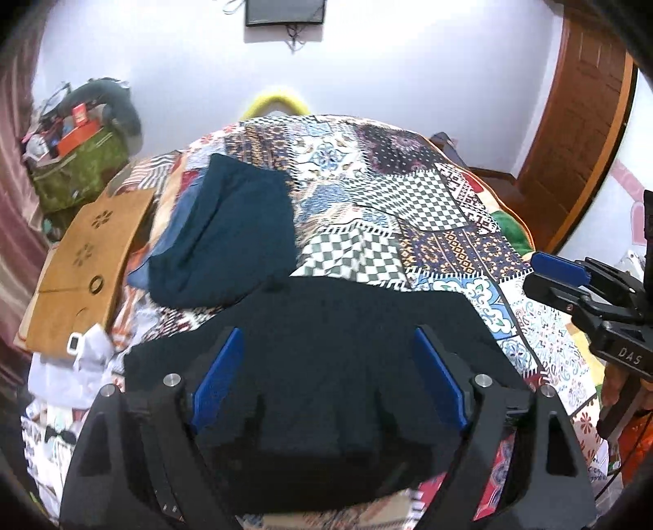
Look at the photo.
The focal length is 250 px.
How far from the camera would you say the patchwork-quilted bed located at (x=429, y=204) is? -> 531 mm
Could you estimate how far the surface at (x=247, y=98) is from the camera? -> 1144 mm
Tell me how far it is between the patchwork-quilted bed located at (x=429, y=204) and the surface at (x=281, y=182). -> 334 mm
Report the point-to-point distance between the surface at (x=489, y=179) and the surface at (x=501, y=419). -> 2372 mm
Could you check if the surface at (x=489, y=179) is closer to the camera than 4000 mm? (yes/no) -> yes
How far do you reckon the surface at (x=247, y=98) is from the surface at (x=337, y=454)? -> 1538 mm
